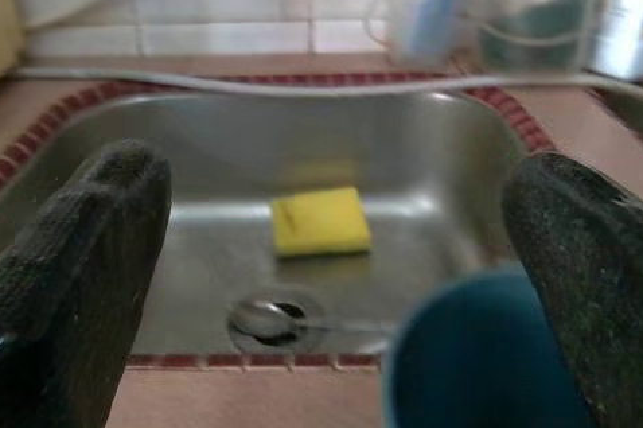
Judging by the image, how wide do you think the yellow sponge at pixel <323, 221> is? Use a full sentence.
Measured across, the yellow sponge at pixel <323, 221> comes to 0.091 metres.
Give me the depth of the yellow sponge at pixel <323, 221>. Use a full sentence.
Looking through the camera, the yellow sponge at pixel <323, 221> is about 0.541 metres away.
